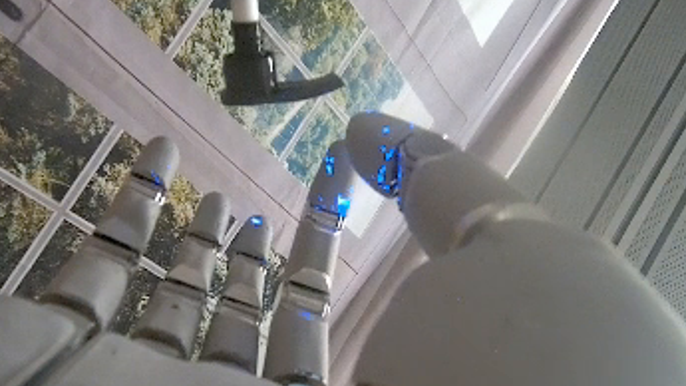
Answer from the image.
**Report the depth value at the surface at [681, 130]. Give it in centimetres. Round it.**
roughly 150 cm

**Estimate depth: the surface at [675, 197]. Give it in centimetres. Round it.**
roughly 138 cm

**Say which is more distant from the camera: the surface at [655, 16] or the surface at [420, 56].**
the surface at [655, 16]

